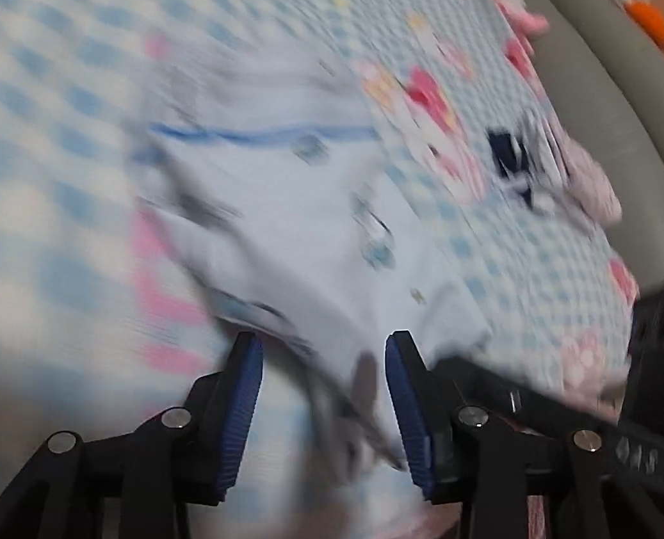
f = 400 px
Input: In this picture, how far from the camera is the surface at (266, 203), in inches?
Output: 4.8 in or so.
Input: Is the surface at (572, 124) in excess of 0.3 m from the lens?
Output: Yes
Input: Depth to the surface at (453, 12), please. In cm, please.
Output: Approximately 67.3 cm.
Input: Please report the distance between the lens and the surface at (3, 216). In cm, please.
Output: Approximately 7.5 cm.
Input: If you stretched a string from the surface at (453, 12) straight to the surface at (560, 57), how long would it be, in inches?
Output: Estimated: 16.6 in.
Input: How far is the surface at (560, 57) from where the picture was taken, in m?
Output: 0.846 m.
